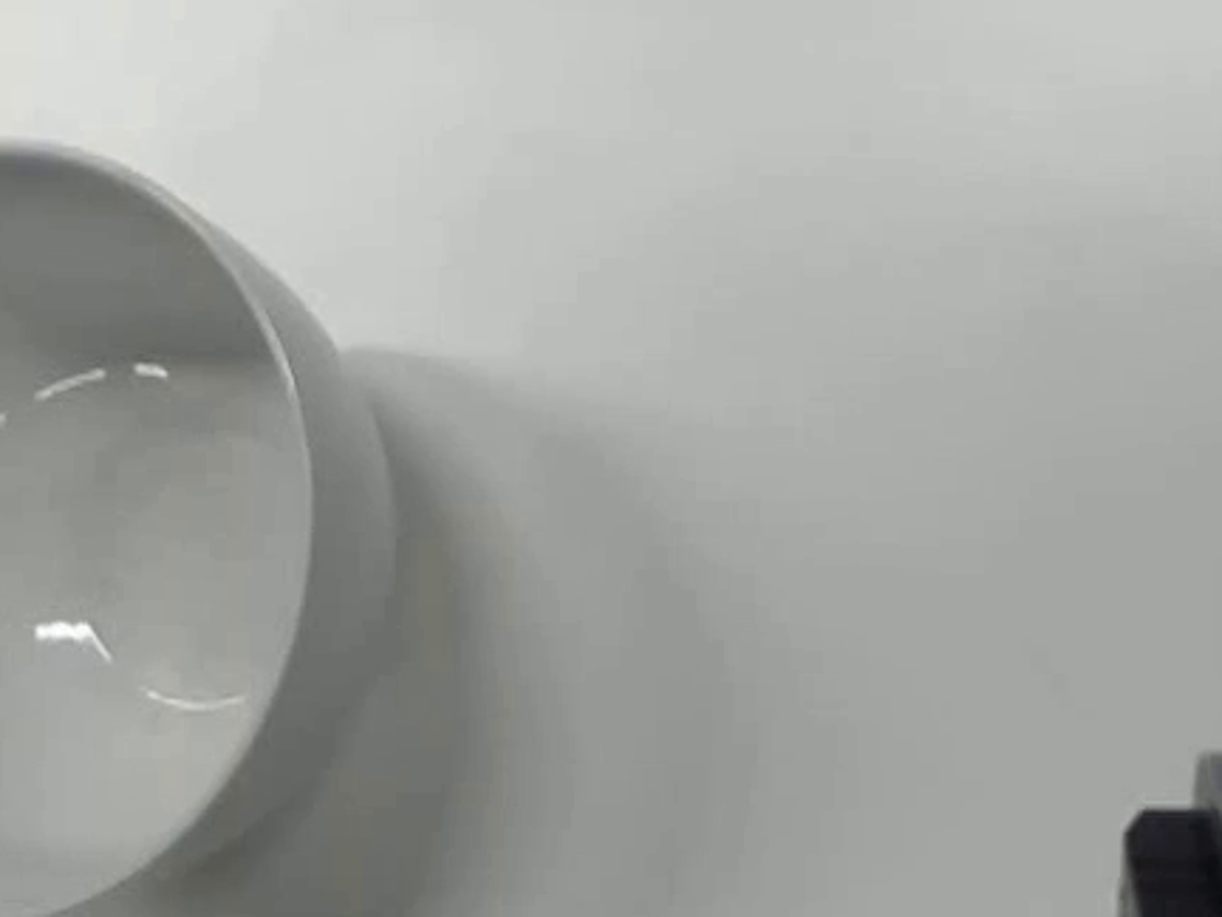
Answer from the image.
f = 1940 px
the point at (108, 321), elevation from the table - 3.5 centimeters
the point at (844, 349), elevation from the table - 0.0 centimeters
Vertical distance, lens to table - 39.4 centimeters
